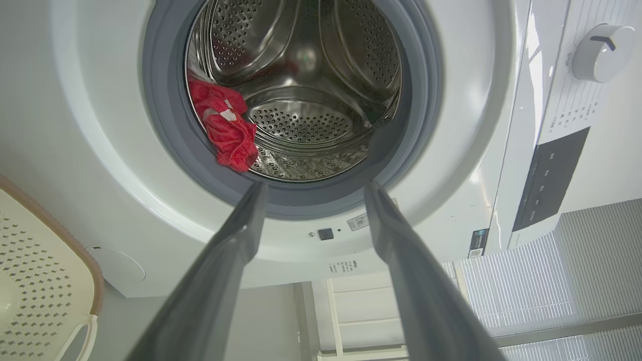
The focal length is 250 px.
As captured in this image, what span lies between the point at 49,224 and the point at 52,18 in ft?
0.839

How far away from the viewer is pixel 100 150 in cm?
31.3

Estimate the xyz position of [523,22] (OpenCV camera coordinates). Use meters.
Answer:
(0.199, -0.148, 0.231)

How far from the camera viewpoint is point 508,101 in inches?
10.68

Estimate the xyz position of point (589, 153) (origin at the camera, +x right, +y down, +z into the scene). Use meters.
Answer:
(0.379, -0.029, 0.329)

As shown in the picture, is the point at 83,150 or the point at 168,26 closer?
the point at 168,26

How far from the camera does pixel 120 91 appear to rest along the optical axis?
28.8 centimetres

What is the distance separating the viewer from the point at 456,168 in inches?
12.93

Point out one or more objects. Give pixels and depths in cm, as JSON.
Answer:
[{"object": "clothes", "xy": [225, 133], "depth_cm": 39.3}]

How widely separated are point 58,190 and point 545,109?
0.654 metres

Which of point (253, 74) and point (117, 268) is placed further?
point (253, 74)

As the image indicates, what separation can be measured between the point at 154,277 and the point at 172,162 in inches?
10.30

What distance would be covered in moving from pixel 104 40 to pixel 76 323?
1.242 ft

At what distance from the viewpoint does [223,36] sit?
59.7cm

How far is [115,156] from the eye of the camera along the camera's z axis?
0.327 metres

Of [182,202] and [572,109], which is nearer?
[572,109]

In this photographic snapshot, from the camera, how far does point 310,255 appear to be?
42.0cm

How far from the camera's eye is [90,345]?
0.310 meters
